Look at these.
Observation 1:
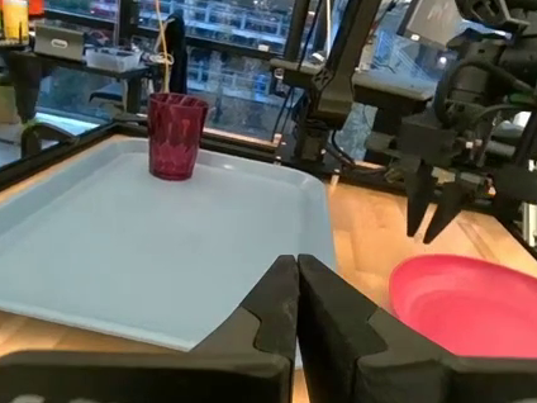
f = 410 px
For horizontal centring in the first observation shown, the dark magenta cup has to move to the right.
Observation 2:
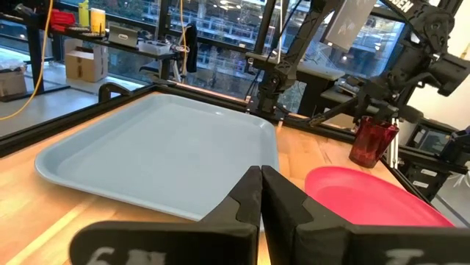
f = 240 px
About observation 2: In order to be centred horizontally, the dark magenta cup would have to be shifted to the left.
